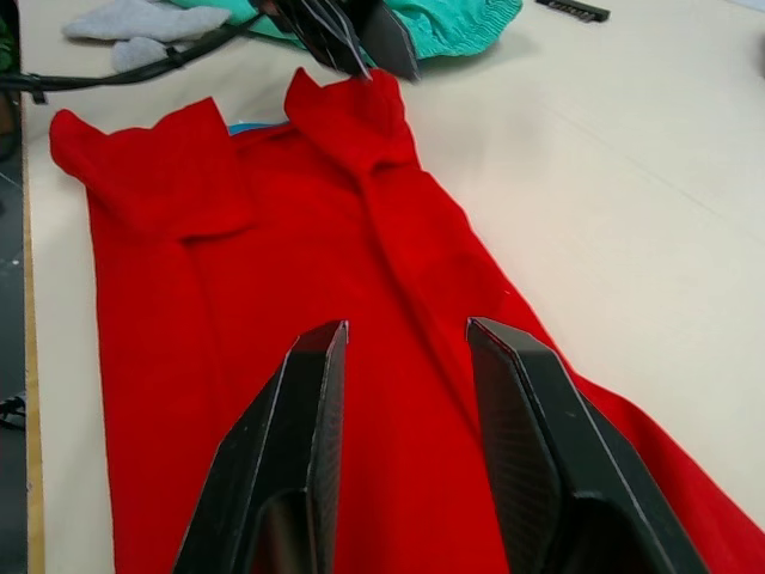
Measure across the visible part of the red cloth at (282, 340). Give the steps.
Real span ~ 20.0 cm
Opposite edges: (102, 368), (525, 303)
Span in the image = sqrt((525 - 102)**2 + (368 - 303)**2) = 428 px
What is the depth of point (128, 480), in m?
0.176
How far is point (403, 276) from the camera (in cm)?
24.3
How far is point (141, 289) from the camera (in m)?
0.238
